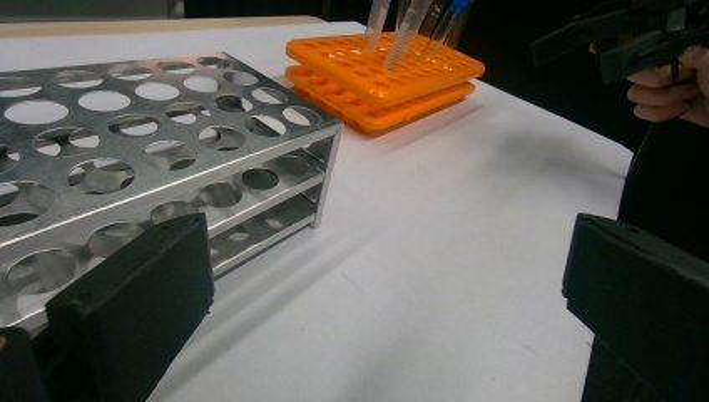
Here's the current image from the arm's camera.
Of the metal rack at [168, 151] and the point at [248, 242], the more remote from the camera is the point at [248, 242].
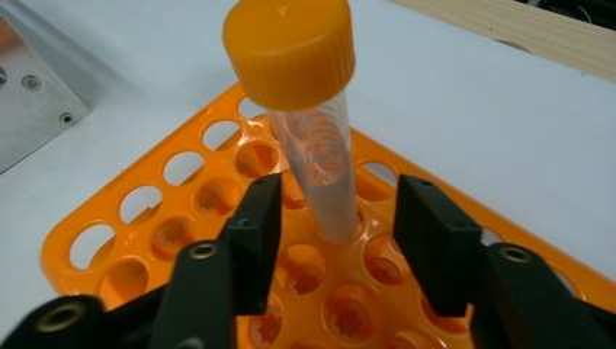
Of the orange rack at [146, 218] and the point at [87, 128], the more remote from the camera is the point at [87, 128].
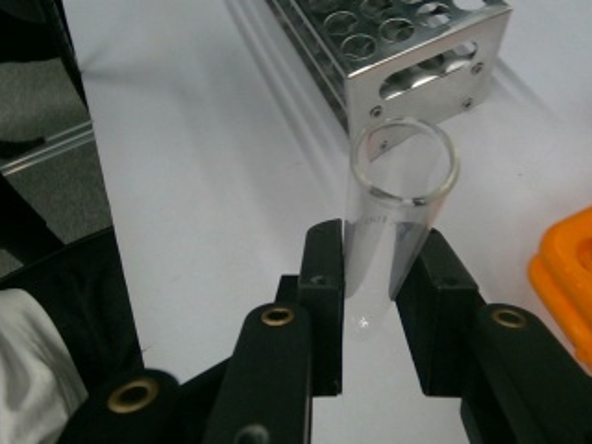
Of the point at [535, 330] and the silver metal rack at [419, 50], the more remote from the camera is the silver metal rack at [419, 50].
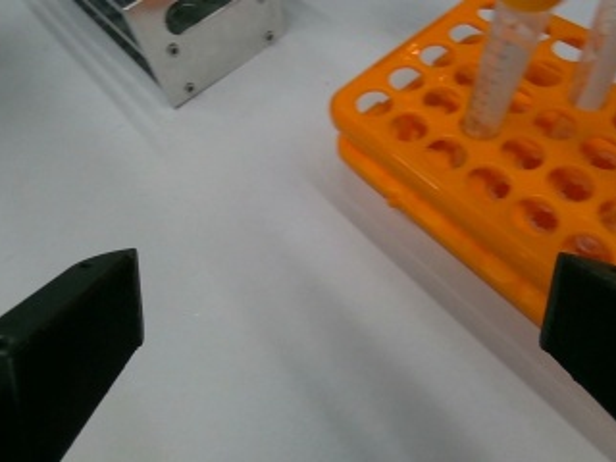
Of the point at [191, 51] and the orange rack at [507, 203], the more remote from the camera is the point at [191, 51].
